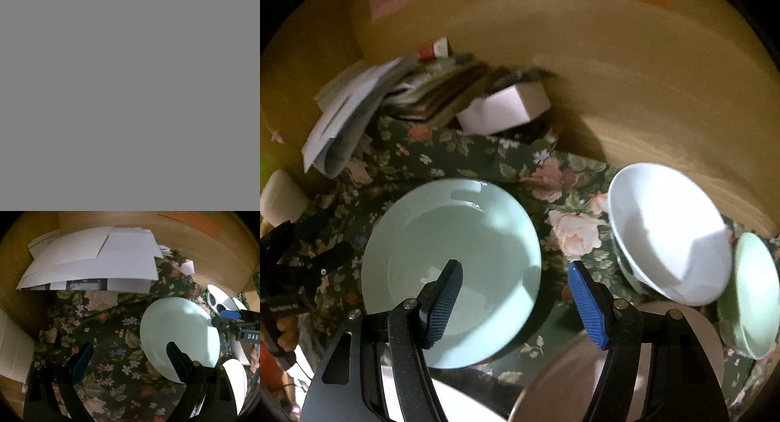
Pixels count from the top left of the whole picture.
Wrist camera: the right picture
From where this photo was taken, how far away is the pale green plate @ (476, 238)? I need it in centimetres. approximately 18.6 centimetres
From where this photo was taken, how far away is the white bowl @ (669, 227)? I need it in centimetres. approximately 16.5 centimetres
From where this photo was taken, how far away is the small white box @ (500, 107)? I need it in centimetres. approximately 15.1 centimetres
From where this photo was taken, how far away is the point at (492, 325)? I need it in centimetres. approximately 13.6 centimetres
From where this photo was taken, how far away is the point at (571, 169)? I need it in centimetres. approximately 17.7 centimetres
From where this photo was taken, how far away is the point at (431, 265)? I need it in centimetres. approximately 17.7 centimetres
